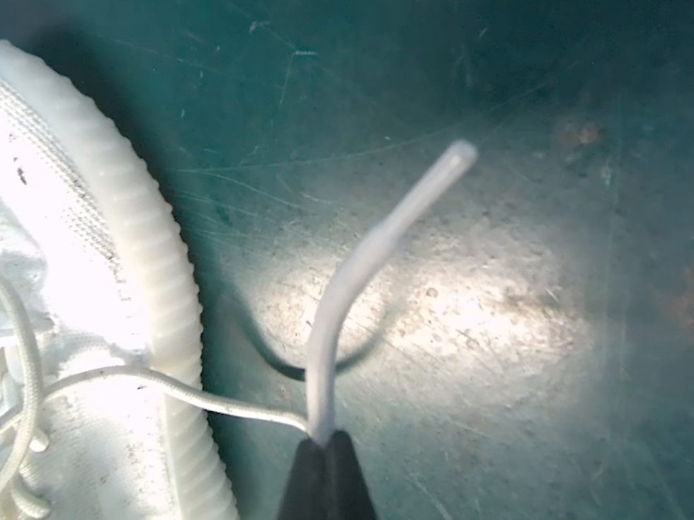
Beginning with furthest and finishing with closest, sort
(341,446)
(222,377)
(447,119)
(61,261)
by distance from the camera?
(222,377) → (61,261) → (447,119) → (341,446)

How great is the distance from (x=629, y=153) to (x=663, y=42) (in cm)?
2.4

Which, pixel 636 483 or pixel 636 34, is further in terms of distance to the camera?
pixel 636 483

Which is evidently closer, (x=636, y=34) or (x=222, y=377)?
(x=636, y=34)

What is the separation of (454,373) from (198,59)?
0.408 feet

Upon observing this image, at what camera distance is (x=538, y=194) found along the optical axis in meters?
0.128

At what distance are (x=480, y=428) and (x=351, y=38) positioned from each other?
0.124m

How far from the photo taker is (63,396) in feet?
0.556

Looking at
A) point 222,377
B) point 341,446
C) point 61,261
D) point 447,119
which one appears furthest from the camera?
point 222,377

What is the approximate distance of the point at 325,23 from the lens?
0.123 m

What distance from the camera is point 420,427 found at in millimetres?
178

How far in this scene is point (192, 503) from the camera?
0.660 ft

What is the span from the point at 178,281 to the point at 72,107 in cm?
6.4

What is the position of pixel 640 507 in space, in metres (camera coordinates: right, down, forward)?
(0.089, 0.069, 0.164)

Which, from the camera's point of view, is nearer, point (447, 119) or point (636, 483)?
point (447, 119)

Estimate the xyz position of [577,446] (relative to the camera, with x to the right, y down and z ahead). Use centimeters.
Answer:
(7.0, 5.2, 16.1)

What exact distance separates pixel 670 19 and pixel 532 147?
0.038 metres

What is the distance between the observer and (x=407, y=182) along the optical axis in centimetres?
13.8

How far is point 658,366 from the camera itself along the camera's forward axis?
141 mm

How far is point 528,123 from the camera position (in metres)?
0.121

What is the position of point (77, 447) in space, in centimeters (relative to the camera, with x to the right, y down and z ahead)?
(-9.6, 6.1, 17.4)

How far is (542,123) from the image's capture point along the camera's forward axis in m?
0.120
